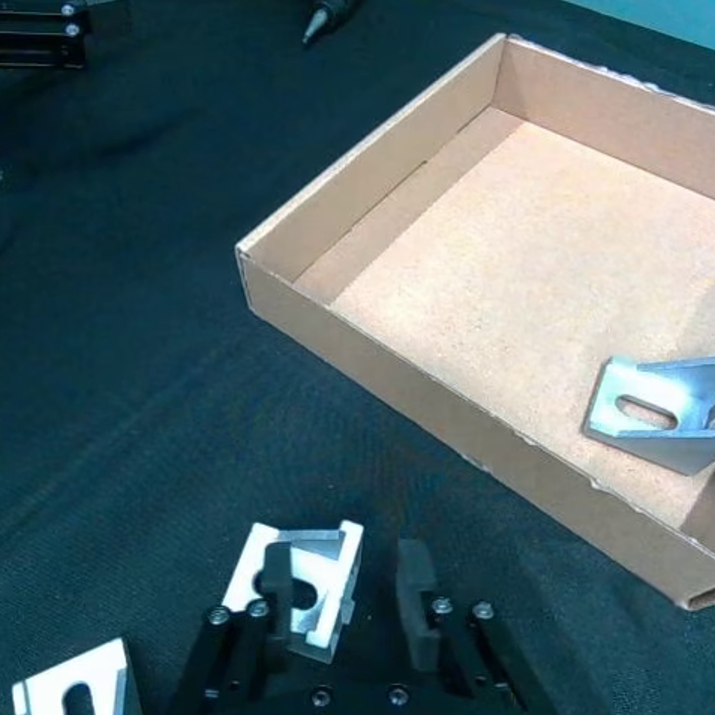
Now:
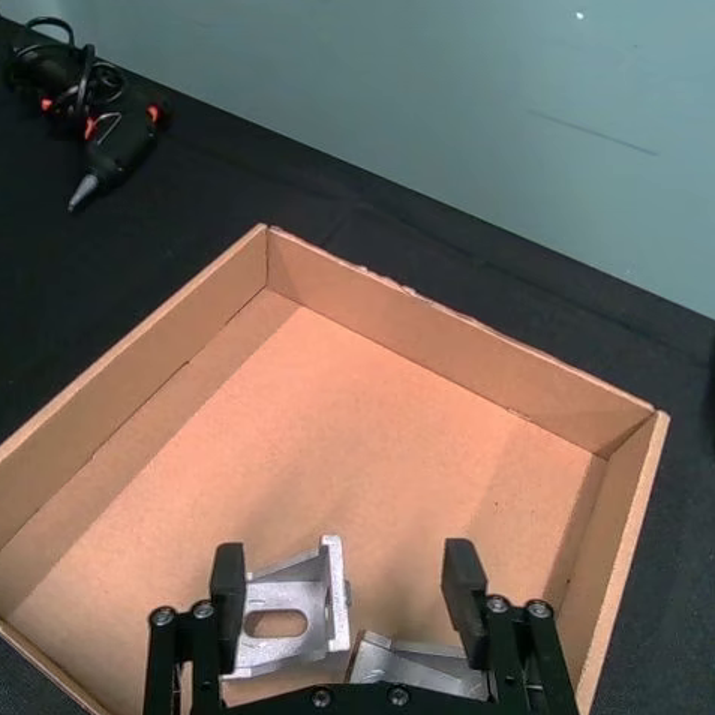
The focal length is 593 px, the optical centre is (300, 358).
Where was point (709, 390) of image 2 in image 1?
out of view
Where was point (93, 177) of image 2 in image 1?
[323, 12]
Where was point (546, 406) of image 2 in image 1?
out of view
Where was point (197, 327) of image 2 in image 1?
[439, 127]
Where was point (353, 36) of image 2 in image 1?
out of view
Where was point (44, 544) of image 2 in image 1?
[322, 286]
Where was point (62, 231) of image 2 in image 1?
[297, 61]
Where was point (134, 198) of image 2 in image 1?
[357, 34]
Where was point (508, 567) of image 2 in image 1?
out of view
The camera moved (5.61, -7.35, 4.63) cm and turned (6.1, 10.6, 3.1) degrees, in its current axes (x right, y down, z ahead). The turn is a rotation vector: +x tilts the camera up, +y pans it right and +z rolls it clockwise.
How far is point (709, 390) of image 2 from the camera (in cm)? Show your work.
In image 1: out of view, so can't triangulate
Estimated depth ≈ 29.7 cm
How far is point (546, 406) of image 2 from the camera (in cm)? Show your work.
In image 1: out of view, so can't triangulate
Estimated depth ≈ 26.5 cm
